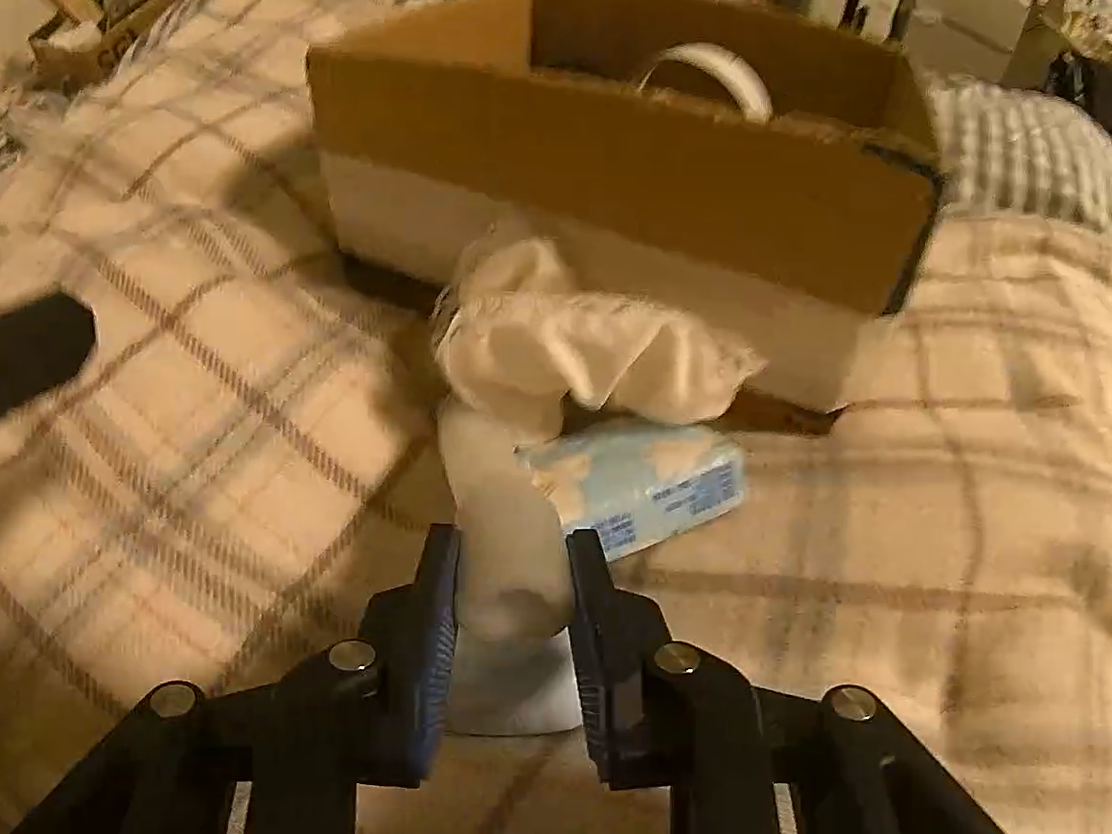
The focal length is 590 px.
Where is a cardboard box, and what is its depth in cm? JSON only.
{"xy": [610, 169], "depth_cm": 15.6}
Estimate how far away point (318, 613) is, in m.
0.152
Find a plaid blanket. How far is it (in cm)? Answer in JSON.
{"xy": [129, 370], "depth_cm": 16.3}
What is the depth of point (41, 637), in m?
0.109
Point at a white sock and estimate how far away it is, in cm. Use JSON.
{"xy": [513, 590], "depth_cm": 9.9}
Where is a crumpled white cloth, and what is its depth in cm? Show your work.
Pixel: (590, 344)
Opposite edges: (458, 306), (694, 422)
Size in pixels = √((694 − 458)² + (422 − 306)²) = 263 px
Physical size ≈ 7.7 cm
Distance = focal length × physical size / size in pixels = 590 × 7.7 / 263 = 17.3 cm
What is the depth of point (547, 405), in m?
0.178
